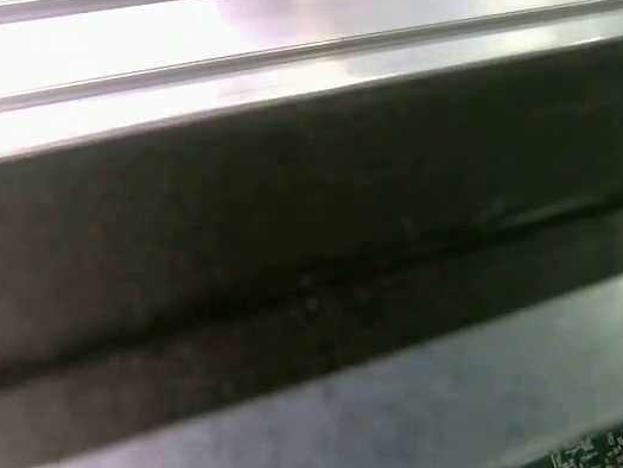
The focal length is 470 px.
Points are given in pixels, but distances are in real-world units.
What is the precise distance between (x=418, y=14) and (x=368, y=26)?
0.027 metres

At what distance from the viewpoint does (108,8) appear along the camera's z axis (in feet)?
0.645

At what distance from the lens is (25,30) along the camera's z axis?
0.187 metres

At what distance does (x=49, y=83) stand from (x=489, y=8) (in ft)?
0.677

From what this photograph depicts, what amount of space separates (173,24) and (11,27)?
6.4cm

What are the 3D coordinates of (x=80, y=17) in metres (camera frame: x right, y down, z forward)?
(-0.096, -0.090, 0.193)

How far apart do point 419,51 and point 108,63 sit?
0.139 m

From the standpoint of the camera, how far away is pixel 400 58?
222 millimetres

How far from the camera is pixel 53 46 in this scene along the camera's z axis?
0.620 ft

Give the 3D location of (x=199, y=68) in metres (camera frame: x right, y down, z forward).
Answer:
(-0.048, -0.071, 0.201)

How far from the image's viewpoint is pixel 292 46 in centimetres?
21.1

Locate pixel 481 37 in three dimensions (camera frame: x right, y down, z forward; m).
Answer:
(0.082, -0.095, 0.233)

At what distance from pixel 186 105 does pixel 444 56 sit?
0.123 meters

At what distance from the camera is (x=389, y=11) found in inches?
8.86

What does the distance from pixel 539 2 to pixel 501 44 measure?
35mm

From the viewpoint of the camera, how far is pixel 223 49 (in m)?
0.204

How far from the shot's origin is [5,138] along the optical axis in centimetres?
17.9

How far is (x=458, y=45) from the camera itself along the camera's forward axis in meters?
0.229
